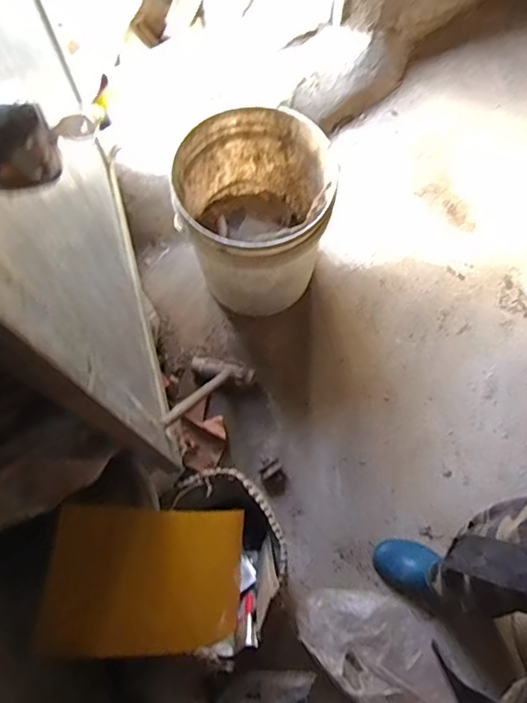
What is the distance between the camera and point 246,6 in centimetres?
149.0

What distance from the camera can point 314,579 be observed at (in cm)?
106.6

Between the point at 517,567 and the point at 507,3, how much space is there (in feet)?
5.85

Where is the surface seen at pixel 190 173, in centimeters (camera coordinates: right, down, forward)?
(-14.1, -34.4, 103.5)

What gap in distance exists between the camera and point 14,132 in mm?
258

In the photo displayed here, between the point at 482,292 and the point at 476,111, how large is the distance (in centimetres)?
53.0

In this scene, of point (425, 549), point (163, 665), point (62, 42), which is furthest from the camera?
point (62, 42)

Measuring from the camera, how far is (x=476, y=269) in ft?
4.19

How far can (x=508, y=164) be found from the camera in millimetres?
1418

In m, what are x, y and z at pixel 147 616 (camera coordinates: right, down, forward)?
(-0.183, 0.418, 0.841)

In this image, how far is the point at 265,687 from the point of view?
0.96 meters

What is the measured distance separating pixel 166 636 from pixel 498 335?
0.93 m

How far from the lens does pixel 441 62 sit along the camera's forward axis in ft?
4.77

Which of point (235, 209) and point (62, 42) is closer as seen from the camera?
point (235, 209)

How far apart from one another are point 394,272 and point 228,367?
46.1cm

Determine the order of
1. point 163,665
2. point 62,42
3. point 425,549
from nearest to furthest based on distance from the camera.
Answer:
1. point 163,665
2. point 425,549
3. point 62,42

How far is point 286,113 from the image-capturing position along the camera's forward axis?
38.40 inches

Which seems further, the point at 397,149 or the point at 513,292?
the point at 397,149

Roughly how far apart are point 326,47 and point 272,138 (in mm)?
467

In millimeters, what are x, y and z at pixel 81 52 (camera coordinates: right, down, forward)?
(-473, -777, 1391)

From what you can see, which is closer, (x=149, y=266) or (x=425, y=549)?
(x=425, y=549)

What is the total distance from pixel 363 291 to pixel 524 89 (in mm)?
733

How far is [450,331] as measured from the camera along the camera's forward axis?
1224mm
